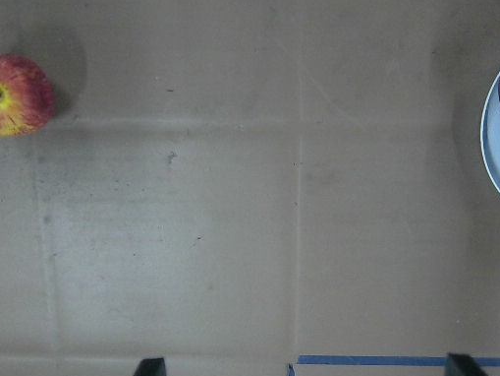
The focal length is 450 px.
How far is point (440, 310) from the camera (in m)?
0.454
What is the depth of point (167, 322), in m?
0.461
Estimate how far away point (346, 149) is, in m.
0.423
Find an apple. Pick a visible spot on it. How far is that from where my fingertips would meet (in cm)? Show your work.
Where the fingertips would meet: pixel (303, 369), depth ≈ 16.0 cm
Apple: pixel (4, 89), depth ≈ 36.1 cm
Ahead = object depth - fingertip depth = 36.1 - 16.0 = 20.1 cm
Right of the fingertips ≈ -22.5 cm
Down from the fingertips ≈ -14.7 cm
Total distance = sqrt(ahead^2 + right^2 + down^2) = sqrt(20.1^2 + (-22.5)^2 + (-14.7)^2) = 33.6 cm
